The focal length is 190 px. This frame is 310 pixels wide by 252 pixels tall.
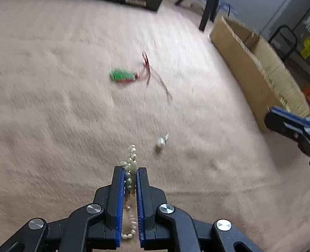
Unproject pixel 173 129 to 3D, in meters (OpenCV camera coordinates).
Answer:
(0.022, 0.004, 0.221)

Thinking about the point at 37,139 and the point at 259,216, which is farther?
the point at 259,216

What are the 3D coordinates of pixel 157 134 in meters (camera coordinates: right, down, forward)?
(0.003, 0.010, 0.209)

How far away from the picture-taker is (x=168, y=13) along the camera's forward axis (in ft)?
1.263

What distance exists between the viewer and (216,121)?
25.5cm

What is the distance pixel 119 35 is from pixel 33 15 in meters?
0.170

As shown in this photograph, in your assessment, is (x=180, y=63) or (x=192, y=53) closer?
(x=180, y=63)

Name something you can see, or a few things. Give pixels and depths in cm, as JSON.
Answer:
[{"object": "green pendant", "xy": [123, 76], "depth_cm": 22.9}, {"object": "tan blanket", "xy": [8, 116], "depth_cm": 15.1}]

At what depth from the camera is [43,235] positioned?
5.3cm

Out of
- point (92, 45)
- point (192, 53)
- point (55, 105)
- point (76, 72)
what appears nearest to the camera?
point (55, 105)

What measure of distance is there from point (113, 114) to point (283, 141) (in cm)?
33.2

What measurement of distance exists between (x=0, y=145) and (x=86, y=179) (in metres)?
0.097

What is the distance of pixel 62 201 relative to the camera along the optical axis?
14.1 cm

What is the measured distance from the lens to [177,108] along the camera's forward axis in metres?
0.238

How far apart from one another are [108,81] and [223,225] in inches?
7.89

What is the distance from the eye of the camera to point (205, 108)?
0.259 metres

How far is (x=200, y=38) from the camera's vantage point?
37.2 centimetres

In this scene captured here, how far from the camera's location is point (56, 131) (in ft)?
0.548
